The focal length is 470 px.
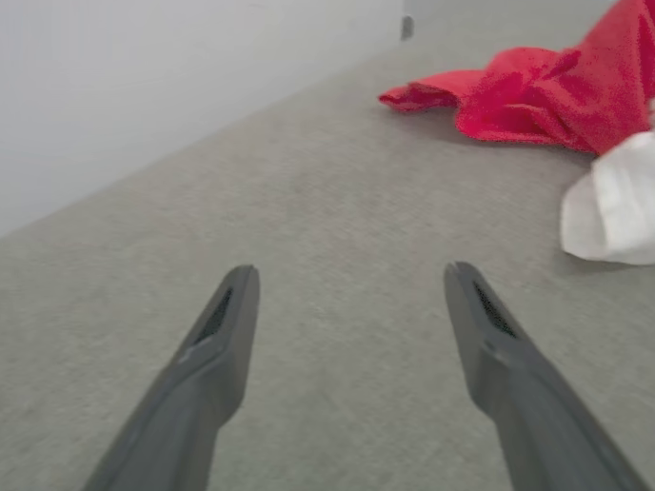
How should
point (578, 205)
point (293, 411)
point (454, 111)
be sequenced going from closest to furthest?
1. point (293, 411)
2. point (578, 205)
3. point (454, 111)

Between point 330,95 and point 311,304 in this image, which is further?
point 330,95

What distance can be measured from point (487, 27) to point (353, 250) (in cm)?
37.4

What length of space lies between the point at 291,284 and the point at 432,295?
0.077 meters

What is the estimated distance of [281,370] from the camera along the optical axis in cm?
22.8

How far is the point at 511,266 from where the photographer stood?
10.30 inches

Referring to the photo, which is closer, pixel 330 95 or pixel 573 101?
pixel 573 101

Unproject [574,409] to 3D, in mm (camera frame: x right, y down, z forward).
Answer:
(36, 24, 68)

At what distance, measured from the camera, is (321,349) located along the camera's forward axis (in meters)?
0.235

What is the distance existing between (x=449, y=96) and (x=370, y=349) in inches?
8.73

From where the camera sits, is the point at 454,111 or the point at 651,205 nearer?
the point at 651,205

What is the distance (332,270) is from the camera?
26.8 cm

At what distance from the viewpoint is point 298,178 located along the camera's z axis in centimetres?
33.2

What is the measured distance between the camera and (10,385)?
237 millimetres

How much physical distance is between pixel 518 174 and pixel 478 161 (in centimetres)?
2.9

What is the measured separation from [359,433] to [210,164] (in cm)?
22.6

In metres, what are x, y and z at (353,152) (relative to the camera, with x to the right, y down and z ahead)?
(0.019, -0.069, 0.348)

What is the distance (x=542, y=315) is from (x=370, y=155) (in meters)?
0.165

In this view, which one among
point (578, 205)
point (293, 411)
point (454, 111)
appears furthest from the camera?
point (454, 111)

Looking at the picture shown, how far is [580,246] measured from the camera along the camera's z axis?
26.4 centimetres

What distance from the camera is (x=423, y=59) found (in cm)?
45.4

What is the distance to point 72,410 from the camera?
22.4 cm

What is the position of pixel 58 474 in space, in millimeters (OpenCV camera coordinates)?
(-111, 94, 205)
